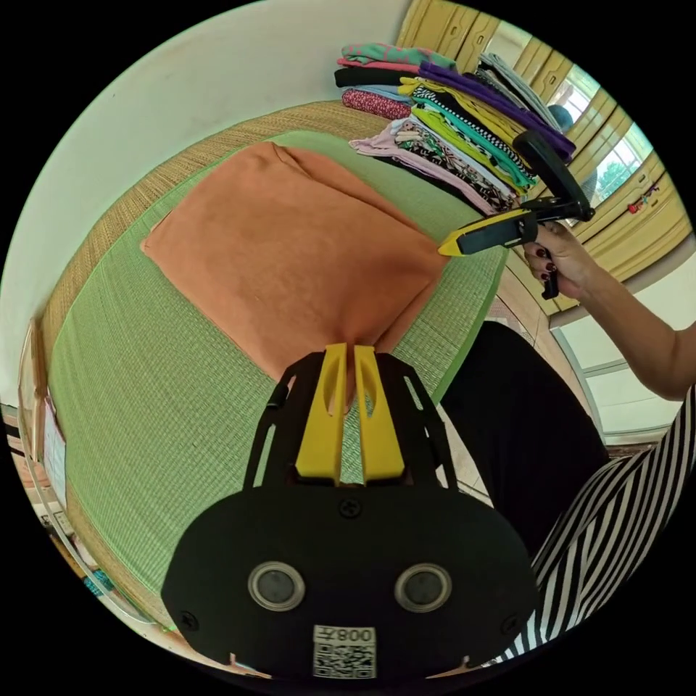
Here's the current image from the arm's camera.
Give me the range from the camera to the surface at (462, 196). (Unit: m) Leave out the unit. 0.399
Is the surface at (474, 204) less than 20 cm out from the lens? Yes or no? No
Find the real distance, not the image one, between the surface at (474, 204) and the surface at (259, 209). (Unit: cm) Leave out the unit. 53.2
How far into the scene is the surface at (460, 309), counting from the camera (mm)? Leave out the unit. 315
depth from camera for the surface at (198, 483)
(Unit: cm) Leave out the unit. 21.2
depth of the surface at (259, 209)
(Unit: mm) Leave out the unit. 232
